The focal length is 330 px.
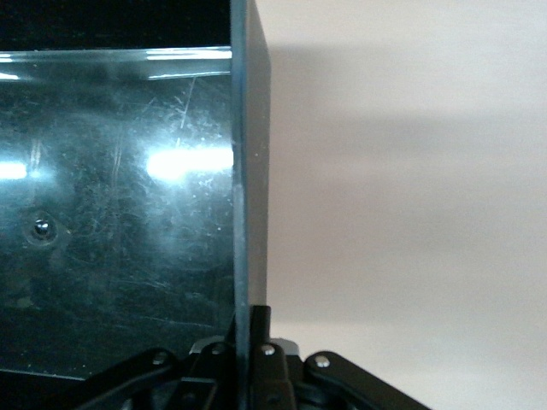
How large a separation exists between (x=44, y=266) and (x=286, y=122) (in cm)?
21.8

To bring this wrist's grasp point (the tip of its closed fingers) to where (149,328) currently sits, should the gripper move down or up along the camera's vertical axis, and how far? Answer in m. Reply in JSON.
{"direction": "down", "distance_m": 0.032}

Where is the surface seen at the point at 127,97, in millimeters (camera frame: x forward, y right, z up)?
(225, -101, 74)

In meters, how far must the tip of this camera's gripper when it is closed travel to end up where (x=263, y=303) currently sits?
0.035

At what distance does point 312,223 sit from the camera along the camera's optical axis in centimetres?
29.6

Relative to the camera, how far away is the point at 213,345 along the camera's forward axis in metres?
0.120

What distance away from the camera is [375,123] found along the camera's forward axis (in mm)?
274

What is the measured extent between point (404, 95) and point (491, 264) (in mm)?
175

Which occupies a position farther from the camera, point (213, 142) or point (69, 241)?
point (69, 241)

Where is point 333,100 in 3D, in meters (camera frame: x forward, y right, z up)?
(0.269, 0.047, 0.086)

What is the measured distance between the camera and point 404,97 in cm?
26.6

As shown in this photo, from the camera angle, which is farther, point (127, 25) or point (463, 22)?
point (463, 22)

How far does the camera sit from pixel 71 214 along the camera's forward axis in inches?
9.48

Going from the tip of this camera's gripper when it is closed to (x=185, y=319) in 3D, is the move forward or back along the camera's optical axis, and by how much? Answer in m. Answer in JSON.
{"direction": "forward", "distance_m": 0.078}

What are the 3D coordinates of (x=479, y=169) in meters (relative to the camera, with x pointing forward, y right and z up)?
(0.279, 0.174, 0.031)

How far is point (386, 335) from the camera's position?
1.037 feet

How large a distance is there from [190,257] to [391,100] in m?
0.200

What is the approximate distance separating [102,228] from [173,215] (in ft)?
0.182

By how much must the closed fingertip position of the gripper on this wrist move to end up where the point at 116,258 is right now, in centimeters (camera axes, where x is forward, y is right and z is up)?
(7.8, -10.6, 2.1)

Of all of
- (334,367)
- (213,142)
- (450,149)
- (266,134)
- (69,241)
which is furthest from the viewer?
(450,149)

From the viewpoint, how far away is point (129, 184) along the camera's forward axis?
9.16 inches

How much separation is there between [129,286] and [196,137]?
0.121 metres

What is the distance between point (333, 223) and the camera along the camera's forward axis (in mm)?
295

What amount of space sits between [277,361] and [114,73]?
0.213 m

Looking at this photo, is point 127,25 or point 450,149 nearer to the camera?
point 127,25

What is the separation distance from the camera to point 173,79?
219mm

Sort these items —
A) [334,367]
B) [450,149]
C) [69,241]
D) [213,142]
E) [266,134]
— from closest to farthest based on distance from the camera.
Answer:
[334,367] → [266,134] → [213,142] → [69,241] → [450,149]
